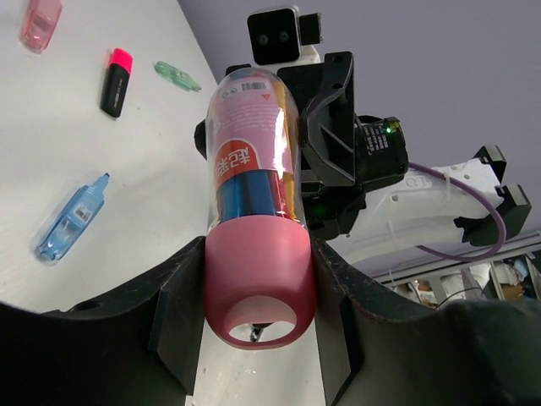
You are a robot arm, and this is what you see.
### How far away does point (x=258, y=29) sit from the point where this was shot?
27.2 cm

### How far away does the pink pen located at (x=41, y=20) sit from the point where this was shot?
34.3 cm

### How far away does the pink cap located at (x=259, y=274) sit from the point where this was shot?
11.0 cm

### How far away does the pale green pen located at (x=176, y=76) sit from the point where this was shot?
56.5 cm

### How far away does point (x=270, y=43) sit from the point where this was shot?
27.7 cm

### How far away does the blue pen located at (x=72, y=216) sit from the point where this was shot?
30.0 cm

